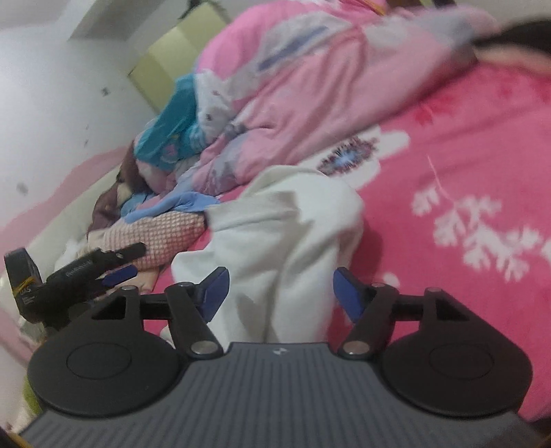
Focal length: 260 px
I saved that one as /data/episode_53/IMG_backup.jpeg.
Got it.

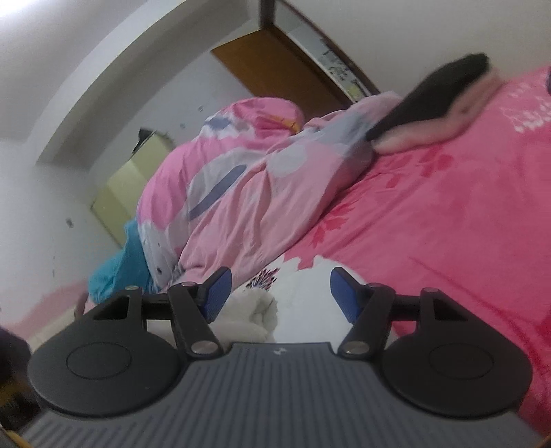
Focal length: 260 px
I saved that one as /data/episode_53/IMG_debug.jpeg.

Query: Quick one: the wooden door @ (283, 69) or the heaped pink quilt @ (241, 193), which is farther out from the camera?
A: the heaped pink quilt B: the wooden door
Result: B: the wooden door
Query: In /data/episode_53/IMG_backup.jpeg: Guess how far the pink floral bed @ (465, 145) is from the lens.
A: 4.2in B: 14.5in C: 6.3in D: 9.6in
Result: D: 9.6in
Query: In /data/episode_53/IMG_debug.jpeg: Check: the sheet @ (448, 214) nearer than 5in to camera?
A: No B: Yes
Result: A: No
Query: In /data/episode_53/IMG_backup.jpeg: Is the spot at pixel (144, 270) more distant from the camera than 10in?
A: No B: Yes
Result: B: Yes
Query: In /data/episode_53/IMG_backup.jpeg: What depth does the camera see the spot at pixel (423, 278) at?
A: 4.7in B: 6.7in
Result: B: 6.7in
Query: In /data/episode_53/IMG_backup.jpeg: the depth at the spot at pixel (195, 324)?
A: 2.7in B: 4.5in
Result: A: 2.7in
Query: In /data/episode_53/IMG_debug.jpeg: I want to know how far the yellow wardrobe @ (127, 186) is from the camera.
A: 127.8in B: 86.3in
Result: B: 86.3in
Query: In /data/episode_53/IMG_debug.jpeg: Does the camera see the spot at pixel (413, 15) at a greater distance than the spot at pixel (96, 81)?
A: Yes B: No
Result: B: No
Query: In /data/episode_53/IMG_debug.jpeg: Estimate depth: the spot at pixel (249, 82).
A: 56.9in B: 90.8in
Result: B: 90.8in
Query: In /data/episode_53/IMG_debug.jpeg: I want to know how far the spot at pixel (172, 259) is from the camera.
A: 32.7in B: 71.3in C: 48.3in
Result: A: 32.7in
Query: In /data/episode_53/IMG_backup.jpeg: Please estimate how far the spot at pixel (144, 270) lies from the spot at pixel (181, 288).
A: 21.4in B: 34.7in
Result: A: 21.4in
